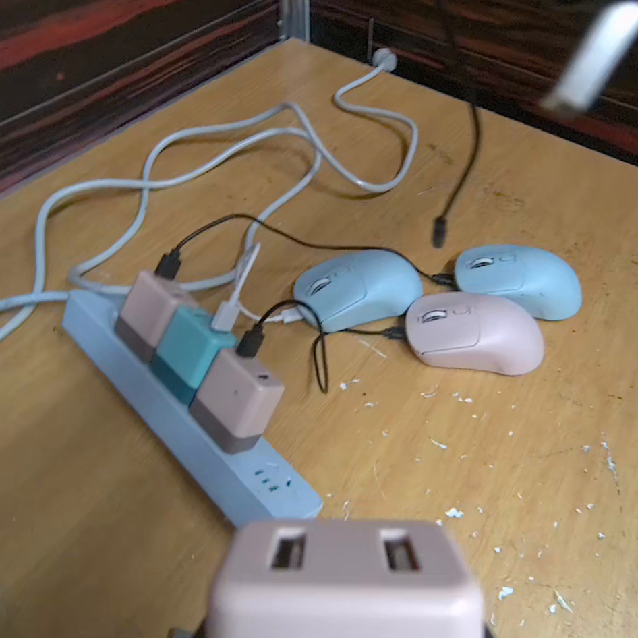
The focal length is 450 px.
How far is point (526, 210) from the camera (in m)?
0.459
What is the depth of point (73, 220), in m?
0.424
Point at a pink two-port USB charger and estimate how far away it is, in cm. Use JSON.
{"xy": [344, 622], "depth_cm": 6.1}
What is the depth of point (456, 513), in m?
0.288
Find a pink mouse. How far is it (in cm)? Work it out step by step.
Location: (475, 334)
Endpoints: (404, 323), (545, 341)
Apparent size = √((545 - 404)² + (341 - 323)²) = 142 px
Physical size ≈ 10.5 cm
Depth = focal length · physical size / apparent size = 450 · 10.5 / 142 = 33.3 cm
